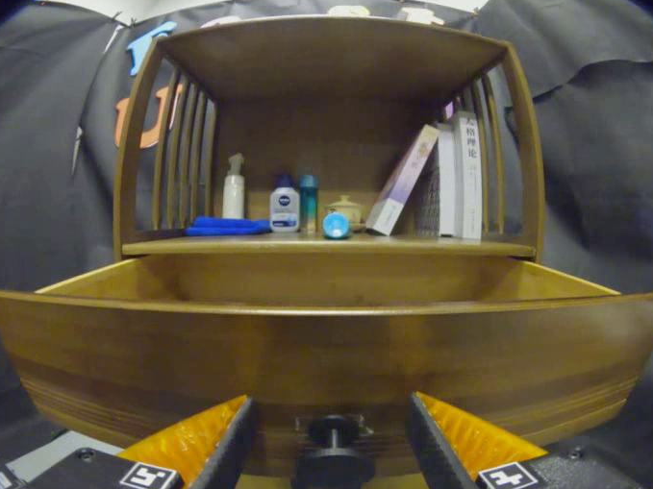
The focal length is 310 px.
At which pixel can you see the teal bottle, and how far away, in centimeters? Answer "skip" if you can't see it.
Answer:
[308, 202], 65.4 cm
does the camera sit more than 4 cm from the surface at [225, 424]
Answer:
Yes.
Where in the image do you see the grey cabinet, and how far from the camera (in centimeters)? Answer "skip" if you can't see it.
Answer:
skip
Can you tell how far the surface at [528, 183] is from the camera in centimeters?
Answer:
34.0 cm.
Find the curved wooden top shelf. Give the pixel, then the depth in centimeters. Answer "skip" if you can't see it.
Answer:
[328, 54], 44.5 cm
